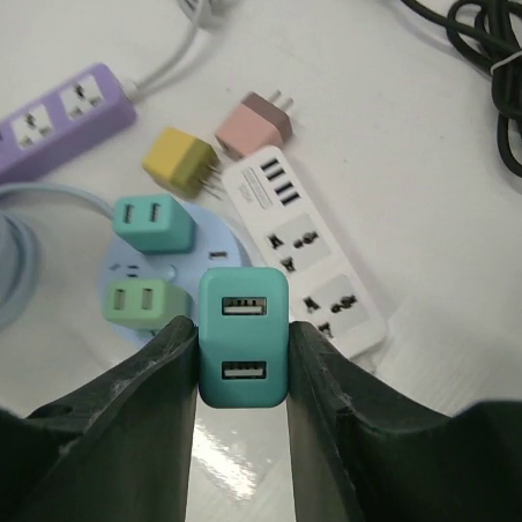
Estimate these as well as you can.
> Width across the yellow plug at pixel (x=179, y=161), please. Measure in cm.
4.7 cm
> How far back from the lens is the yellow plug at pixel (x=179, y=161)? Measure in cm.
33.9 cm
